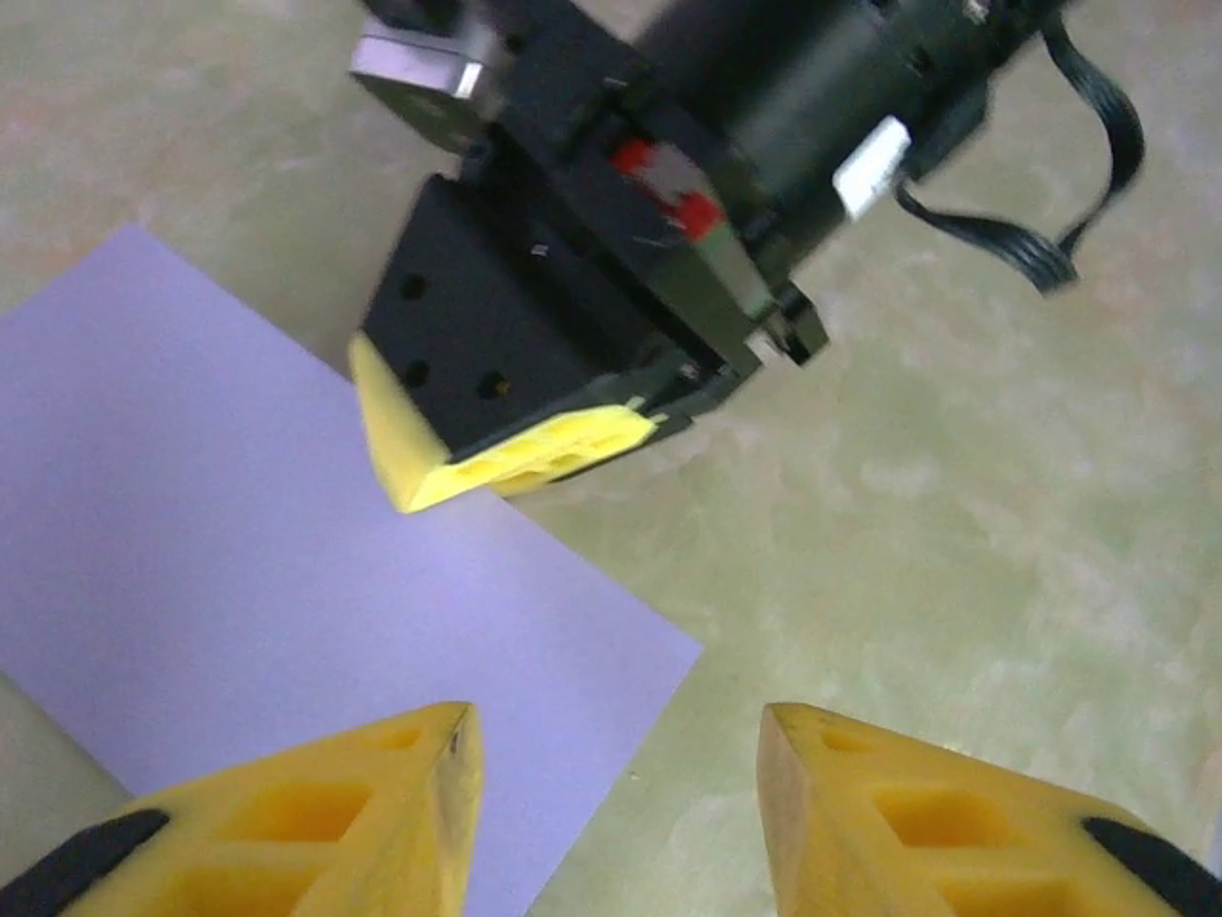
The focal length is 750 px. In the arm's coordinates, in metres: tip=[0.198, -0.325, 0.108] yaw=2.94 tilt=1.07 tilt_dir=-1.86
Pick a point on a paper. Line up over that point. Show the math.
Paper: at (222, 600)
Going straight down, the gripper lands at: (557, 789)
Offset right in the image ≈ -0.085 m
Offset up in the image ≈ 0.041 m
Image right, in the arm's axes = (cos(yaw), sin(yaw)) = (cos(2.94), sin(2.94)) = (-0.980, 0.200)
Image up, in the arm's axes = (-sin(yaw), cos(yaw)) = (-0.200, -0.980)
Move = offset right · image right + offset up · image up = -0.085 · (-0.980, 0.200) + 0.041 · (-0.200, -0.980) = (0.075, -0.057) m
Target = tip + move = (0.198, -0.325) + (0.075, -0.057) = (0.273, -0.382) m
Length of the move = √(0.075² + (-0.057)²) = 0.094 m
Lined up before moving (within 0.02 m)? 0.094 ≥ 0.02, so no
